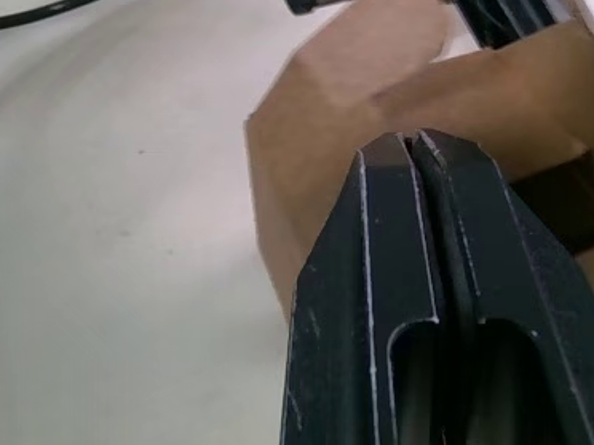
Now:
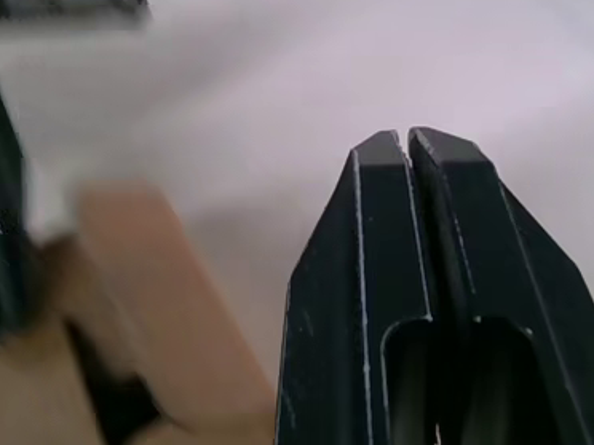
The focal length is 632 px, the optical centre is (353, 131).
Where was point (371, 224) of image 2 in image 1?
on the gripper
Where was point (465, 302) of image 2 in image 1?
on the gripper
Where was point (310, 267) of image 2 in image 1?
on the gripper
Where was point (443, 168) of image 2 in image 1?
on the gripper
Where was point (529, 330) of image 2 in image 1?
on the gripper
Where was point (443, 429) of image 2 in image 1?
on the gripper
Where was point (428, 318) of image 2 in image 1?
on the gripper
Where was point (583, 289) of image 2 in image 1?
on the gripper
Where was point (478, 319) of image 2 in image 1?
on the gripper
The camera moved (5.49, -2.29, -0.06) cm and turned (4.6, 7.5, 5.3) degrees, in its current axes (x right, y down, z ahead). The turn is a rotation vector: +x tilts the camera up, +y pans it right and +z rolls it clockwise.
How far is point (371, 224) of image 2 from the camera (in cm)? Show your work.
Match in image 1: it moves with the camera, so can't triangulate
Depth ≈ 6.9 cm
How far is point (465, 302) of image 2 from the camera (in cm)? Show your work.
Match in image 1: it moves with the camera, so can't triangulate
Depth ≈ 6.1 cm
